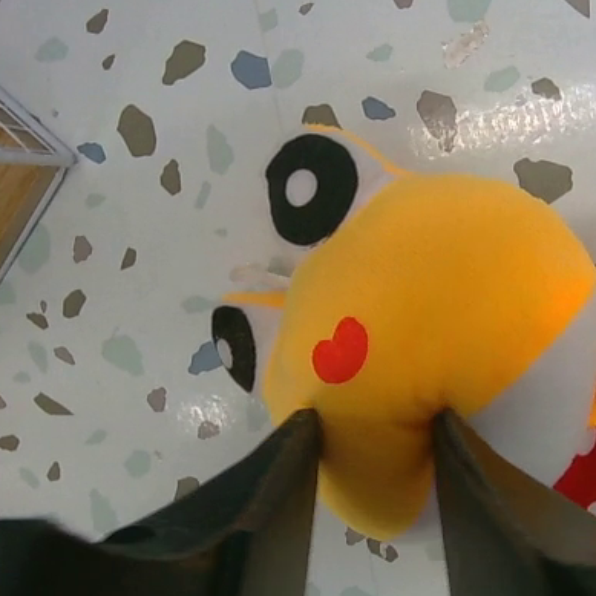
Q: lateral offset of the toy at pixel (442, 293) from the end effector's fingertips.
1.5 cm to the right
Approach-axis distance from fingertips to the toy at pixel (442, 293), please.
1.2 cm
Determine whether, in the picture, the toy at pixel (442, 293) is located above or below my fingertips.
above
